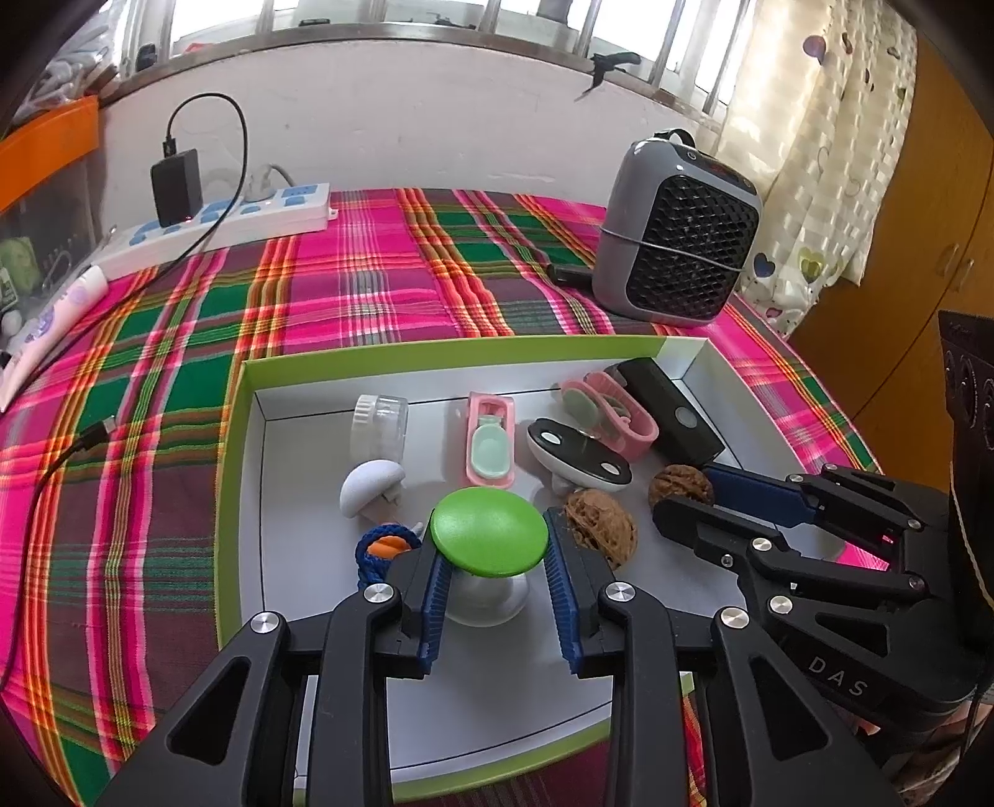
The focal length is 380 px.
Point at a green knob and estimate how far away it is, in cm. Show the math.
Location: (491, 533)
Opposite edges: (432, 513), (545, 550)
Size in the image = √((545 − 432)² + (550 − 513)²) = 119 px
Actual size ≈ 3.3 cm
Depth = focal length × actual size / size in the image = 380 × 3.3 / 119 = 10.5 cm
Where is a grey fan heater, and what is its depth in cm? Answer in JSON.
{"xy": [681, 222], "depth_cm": 19.5}
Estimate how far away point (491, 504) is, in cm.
10.9
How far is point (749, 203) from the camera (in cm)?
18.3
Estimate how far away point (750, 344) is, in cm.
29.4
